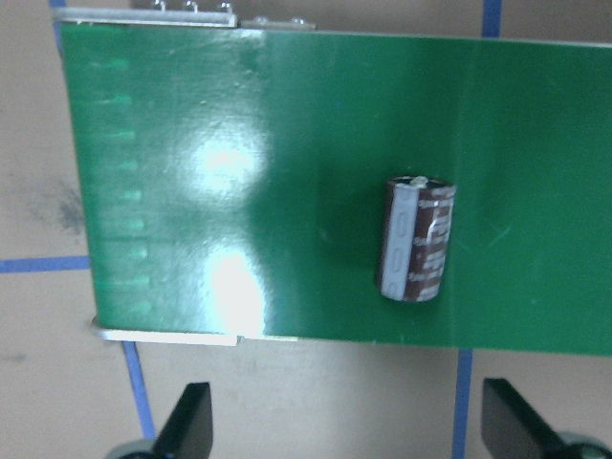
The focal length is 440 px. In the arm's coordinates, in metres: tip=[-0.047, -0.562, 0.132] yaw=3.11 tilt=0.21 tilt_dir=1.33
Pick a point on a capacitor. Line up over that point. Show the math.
Capacitor: pixel (419, 201)
Going straight down, the gripper lands at: (338, 305)
Gap right in the picture ≈ 0.034 m
Gap up in the picture ≈ 0.056 m
Picture right, in the arm's axes = (cos(yaw), sin(yaw)) = (cos(3.11), sin(3.11)) = (-1.000, 0.032)
Picture up, in the arm's axes = (-sin(yaw), cos(yaw)) = (-0.032, -1.000)
Move = gap right × picture right + gap up × picture up = 0.034 × (-1.000, 0.032) + 0.056 × (-0.032, -1.000) = (-0.036, -0.055) m
Target = tip + move = (-0.047, -0.562) + (-0.036, -0.055) = (-0.083, -0.617) m
Length of the move = √((-0.036)² + (-0.055)²) = 0.066 m
Lined up already (within 0.02 m)? 0.066 ≥ 0.02, so no
